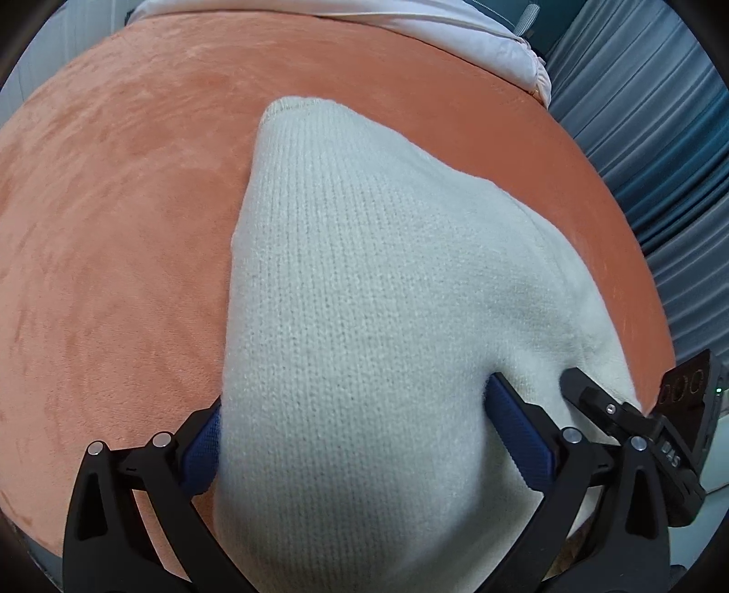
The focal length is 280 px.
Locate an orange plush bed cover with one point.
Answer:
(115, 218)

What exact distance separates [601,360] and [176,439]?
0.266m

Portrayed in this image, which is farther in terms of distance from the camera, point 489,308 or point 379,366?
point 489,308

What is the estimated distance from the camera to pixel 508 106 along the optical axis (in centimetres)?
53.6

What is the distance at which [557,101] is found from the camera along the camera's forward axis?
1127 millimetres

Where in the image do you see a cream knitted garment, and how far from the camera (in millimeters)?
(364, 292), 96 millimeters

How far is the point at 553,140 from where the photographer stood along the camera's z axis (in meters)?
0.586

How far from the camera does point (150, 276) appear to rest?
119 mm

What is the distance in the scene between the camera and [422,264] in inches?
4.26

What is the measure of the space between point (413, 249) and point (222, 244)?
0.106m

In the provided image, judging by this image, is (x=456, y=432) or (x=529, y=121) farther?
(x=529, y=121)

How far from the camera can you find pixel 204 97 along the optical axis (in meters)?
0.190

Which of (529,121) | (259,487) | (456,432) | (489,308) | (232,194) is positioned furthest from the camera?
(529,121)

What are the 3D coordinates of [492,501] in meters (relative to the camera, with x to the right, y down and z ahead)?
(0.061, 0.097, 0.098)

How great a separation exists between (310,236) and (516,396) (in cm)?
10.0

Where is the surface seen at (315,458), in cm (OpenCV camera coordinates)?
(-1.5, 4.8, 7.3)

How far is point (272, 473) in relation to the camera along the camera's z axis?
2.77 inches

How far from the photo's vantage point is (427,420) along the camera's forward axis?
90mm

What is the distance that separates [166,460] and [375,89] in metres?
0.401
